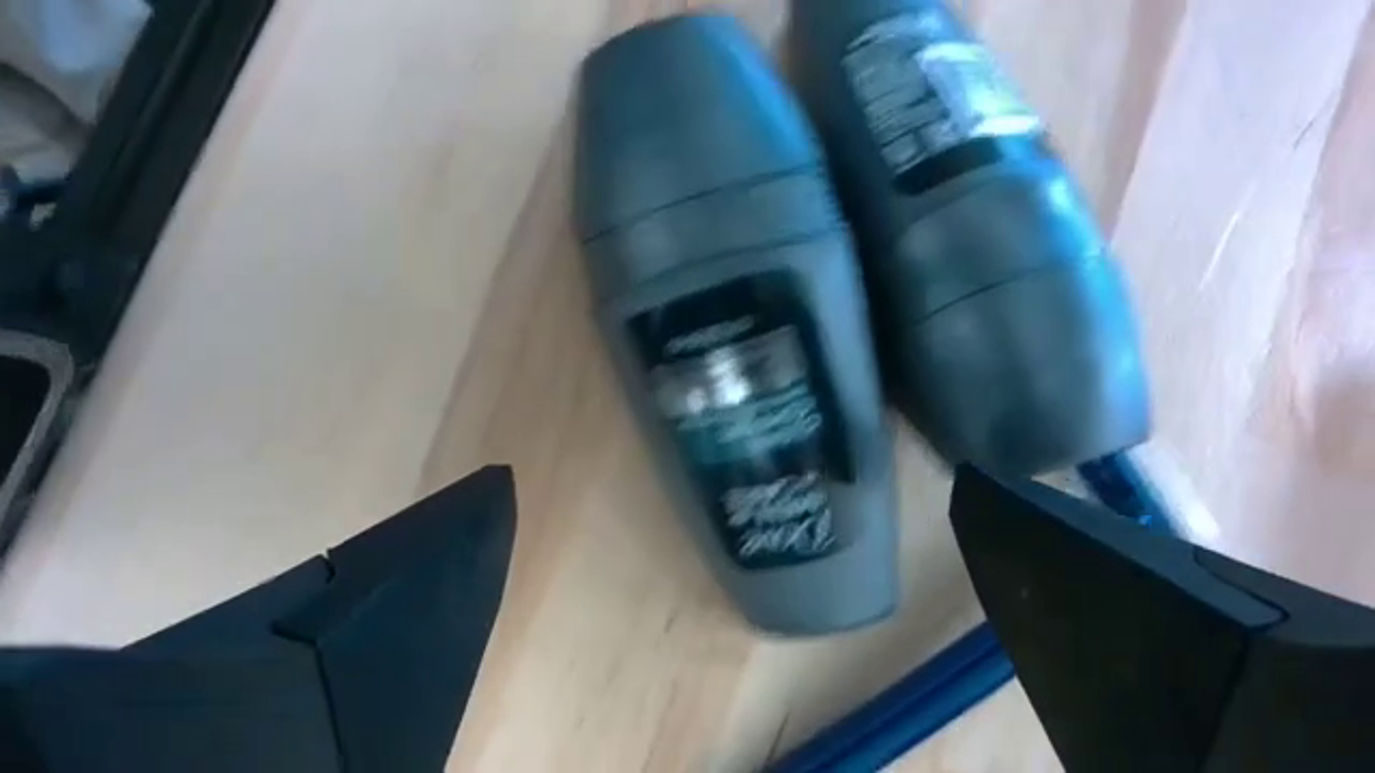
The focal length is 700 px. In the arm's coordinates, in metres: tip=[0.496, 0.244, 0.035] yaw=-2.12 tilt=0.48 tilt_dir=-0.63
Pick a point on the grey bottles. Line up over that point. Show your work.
Grey bottles: at (740, 409)
Going straight down, the gripper lands at: (744, 501)
Offset right in the image ≈ -0.002 m
Offset up in the image ≈ 0.015 m
Image right, in the arm's axes = (cos(yaw), sin(yaw)) = (cos(-2.12), sin(-2.12)) = (-0.522, -0.853)
Image up, in the arm's axes = (-sin(yaw), cos(yaw)) = (0.853, -0.522)
Move = offset right × image right + offset up × image up = -0.002 × (-0.522, -0.853) + 0.015 × (0.853, -0.522) = (0.014, -0.006) m
Target = tip + move = (0.496, 0.244) + (0.014, -0.006) = (0.510, 0.238) m
Distance to move = √(0.014² + (-0.006)²) = 0.015 m
Lined up to begin with (within 0.02 m)? 0.015 < 0.02, so yes
